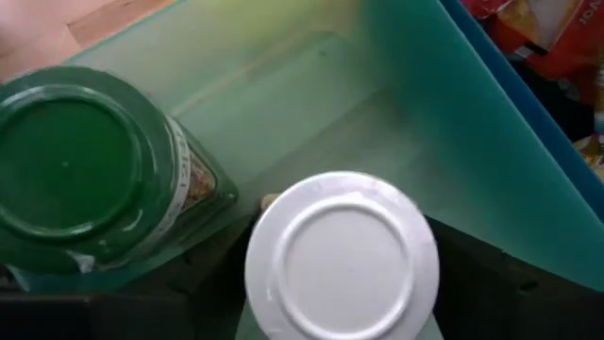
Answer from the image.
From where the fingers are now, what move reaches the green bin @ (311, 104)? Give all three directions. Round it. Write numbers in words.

left one centimetre, up three centimetres, forward nine centimetres

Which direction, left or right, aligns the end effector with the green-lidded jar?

left

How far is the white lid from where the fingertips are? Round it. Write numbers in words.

four centimetres

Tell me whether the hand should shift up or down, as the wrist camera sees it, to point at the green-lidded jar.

up

